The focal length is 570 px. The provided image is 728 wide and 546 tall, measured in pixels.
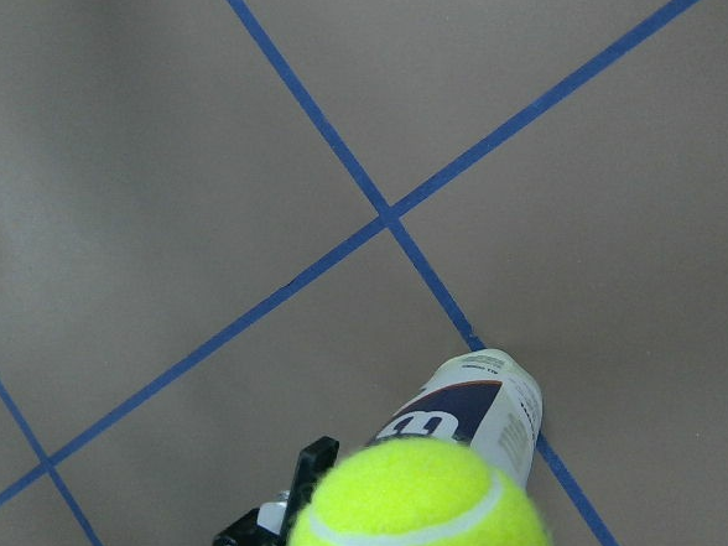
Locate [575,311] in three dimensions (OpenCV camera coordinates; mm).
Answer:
(142, 26, 382)

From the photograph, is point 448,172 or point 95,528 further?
point 95,528

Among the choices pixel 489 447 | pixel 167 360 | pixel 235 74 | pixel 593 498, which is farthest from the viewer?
pixel 167 360

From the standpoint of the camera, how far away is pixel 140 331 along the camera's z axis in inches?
19.06

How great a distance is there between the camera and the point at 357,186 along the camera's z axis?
1.363 feet

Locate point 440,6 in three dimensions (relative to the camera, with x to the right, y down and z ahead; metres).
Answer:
(0.051, -0.180, 0.383)

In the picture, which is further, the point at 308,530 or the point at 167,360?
the point at 167,360

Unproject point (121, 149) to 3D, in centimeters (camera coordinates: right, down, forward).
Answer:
(-19.8, -10.1, 46.7)

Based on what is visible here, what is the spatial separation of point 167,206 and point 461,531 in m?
0.397

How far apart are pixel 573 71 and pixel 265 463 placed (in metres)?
0.371

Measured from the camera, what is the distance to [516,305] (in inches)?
15.47

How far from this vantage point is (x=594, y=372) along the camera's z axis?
383 mm

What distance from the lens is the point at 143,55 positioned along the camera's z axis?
451 millimetres

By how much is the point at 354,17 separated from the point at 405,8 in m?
0.037

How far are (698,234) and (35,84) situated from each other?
523mm

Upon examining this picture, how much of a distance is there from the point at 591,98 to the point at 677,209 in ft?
0.293

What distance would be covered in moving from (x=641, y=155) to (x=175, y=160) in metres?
0.340

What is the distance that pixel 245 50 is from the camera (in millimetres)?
427

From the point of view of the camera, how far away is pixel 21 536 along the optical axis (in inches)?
21.79

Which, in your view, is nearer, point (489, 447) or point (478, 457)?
point (478, 457)

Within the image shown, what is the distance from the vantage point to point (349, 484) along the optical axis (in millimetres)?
136

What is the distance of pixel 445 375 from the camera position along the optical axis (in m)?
0.343

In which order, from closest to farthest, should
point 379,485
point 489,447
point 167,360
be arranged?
point 379,485, point 489,447, point 167,360
